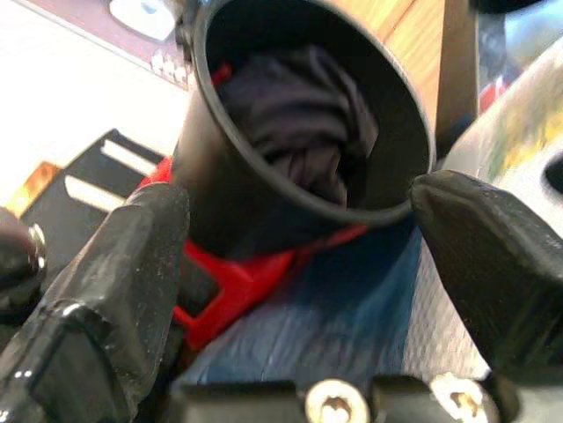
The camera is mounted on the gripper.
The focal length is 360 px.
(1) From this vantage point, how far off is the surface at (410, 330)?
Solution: 0.269m
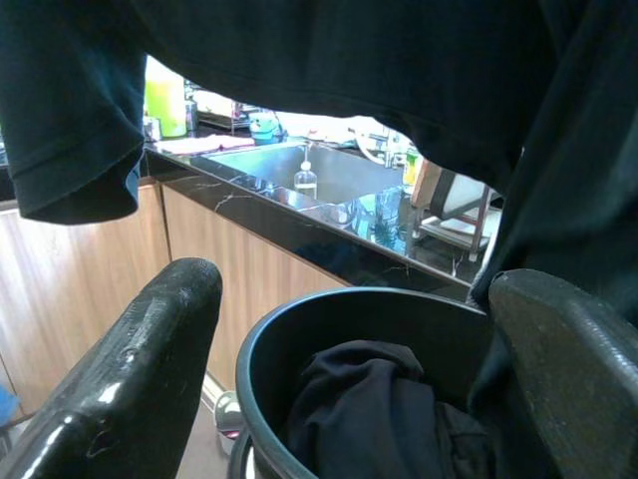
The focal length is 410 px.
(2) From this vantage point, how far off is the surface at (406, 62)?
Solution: 0.232m
